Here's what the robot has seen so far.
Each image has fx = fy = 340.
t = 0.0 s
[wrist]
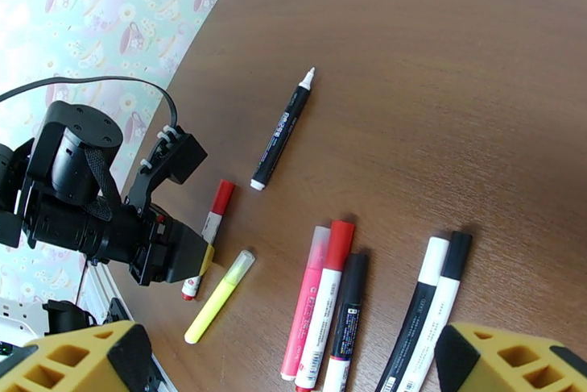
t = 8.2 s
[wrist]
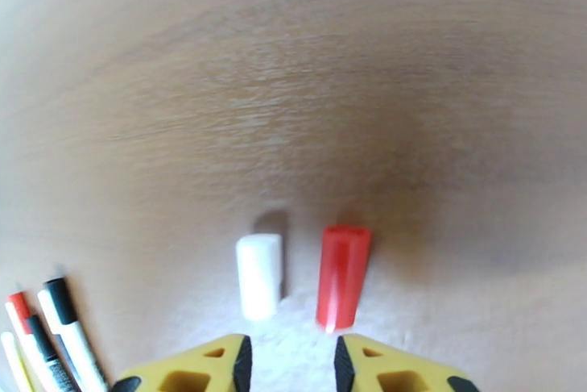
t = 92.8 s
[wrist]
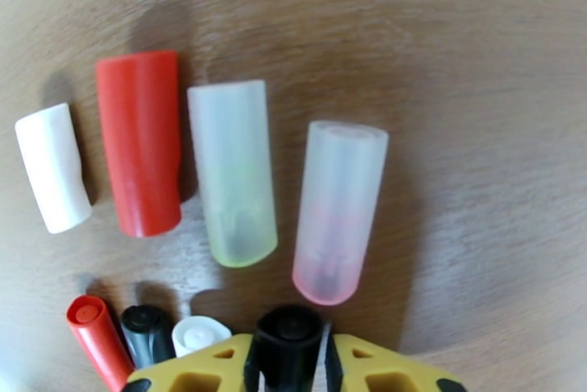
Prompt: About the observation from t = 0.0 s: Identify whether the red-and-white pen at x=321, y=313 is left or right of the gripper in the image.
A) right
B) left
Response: A

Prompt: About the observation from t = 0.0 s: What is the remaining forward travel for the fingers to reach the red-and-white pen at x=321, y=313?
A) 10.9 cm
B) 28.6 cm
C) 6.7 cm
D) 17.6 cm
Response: A

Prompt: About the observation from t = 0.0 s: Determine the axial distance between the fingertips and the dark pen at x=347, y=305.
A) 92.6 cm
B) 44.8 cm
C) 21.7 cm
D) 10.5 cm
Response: D

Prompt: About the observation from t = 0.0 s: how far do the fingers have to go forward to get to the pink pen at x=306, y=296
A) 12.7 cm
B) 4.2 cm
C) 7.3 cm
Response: A

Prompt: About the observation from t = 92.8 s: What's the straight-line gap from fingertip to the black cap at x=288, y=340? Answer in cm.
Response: 1.5 cm

